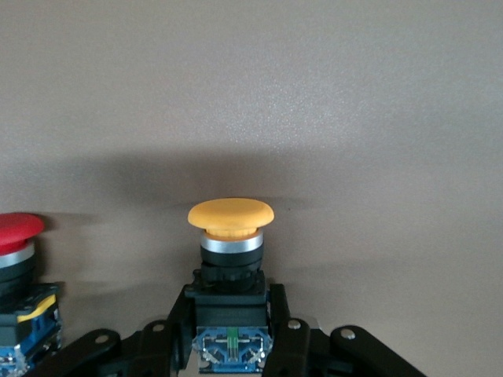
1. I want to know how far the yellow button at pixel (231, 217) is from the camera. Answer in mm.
The camera sees the yellow button at pixel (231, 217) at a depth of 138 millimetres.
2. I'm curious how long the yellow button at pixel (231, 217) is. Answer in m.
At its longest, the yellow button at pixel (231, 217) measures roughly 0.040 metres.
